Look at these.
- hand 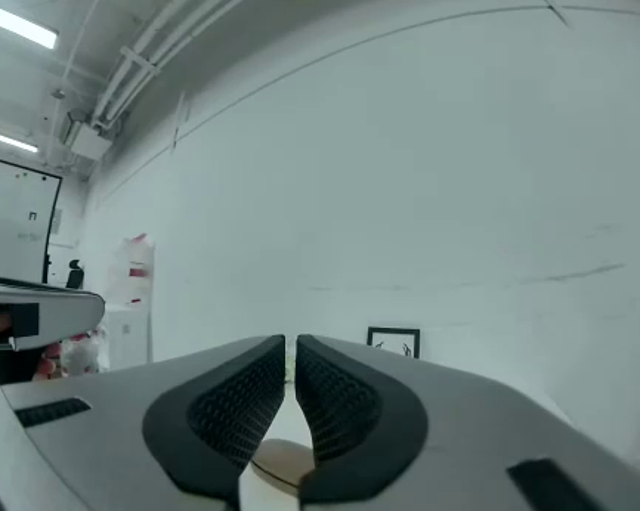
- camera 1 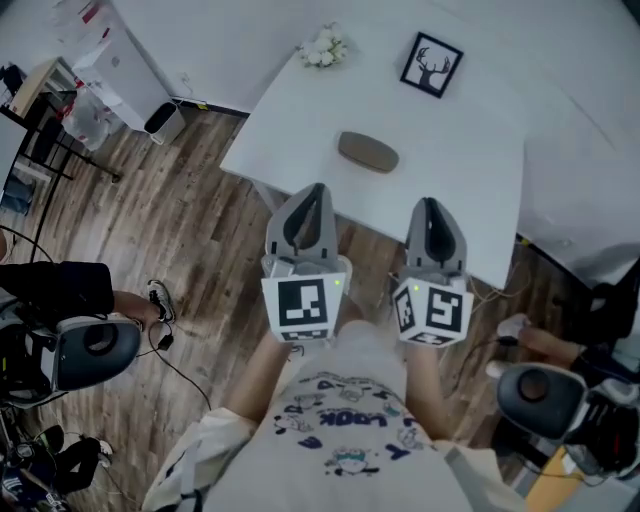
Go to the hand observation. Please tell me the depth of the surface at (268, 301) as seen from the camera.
86.8 centimeters.
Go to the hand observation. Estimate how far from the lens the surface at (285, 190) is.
88.7 centimeters.
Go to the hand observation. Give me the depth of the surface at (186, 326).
109.1 centimeters.
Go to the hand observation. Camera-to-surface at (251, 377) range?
8.6 centimeters.
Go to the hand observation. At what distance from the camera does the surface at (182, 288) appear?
114.3 centimeters.
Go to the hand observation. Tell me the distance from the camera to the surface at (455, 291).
59.7 centimeters.
